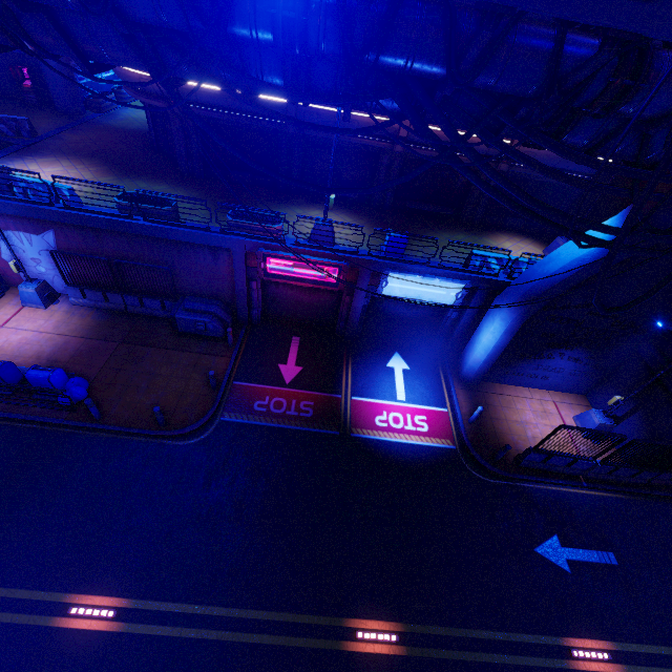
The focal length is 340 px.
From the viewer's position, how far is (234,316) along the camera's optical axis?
16703 millimetres

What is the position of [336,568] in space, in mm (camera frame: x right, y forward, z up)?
(16, 10188, -7052)

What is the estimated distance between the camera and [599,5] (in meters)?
3.72

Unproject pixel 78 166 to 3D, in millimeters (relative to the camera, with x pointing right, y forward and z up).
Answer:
(-12683, 16531, 8343)

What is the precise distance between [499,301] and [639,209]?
37.2 ft

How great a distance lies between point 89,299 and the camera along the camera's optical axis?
51.5 feet

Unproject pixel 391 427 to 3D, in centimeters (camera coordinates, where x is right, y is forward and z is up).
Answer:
(228, 1391, -380)

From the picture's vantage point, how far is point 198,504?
10.9m

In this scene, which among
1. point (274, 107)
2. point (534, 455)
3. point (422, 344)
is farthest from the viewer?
point (422, 344)

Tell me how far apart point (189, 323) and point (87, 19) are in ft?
35.2

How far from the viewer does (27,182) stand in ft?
40.9

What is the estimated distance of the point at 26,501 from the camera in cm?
1024

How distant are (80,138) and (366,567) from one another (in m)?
25.5

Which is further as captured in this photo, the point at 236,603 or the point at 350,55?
the point at 236,603

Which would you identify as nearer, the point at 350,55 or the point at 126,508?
the point at 350,55

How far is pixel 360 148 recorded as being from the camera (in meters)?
16.6

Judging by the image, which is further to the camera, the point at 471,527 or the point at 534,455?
the point at 534,455

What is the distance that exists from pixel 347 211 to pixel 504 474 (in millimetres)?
13874

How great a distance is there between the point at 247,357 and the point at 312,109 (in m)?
11.3

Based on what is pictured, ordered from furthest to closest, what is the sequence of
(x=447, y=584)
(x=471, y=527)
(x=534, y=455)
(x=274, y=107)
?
(x=274, y=107) > (x=534, y=455) > (x=471, y=527) > (x=447, y=584)

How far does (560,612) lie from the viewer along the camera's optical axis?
10219mm

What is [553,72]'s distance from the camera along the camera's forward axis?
4961 mm

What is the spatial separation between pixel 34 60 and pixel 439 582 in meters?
34.4
